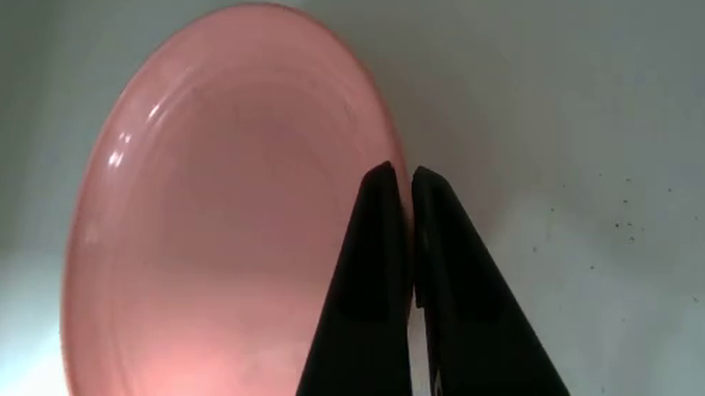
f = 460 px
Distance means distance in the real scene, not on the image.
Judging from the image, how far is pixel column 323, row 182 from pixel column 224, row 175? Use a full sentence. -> Measured in 3D, the distance from pixel column 323, row 182 to pixel column 224, row 175 is 0.046 meters.
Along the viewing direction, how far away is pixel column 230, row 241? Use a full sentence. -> The z-distance from the camera to pixel column 230, row 241 is 0.177 meters.
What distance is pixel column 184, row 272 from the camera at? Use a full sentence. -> Pixel column 184, row 272 lies at roughly 0.185 meters from the camera.
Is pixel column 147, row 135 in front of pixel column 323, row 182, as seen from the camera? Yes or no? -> no
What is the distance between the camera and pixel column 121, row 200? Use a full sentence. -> From the viewpoint of this photo, pixel column 121, row 200 is 0.198 meters away.
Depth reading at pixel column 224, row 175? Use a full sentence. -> In camera coordinates, pixel column 224, row 175 has a depth of 0.179 meters.
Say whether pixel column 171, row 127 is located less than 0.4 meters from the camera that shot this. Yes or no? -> yes
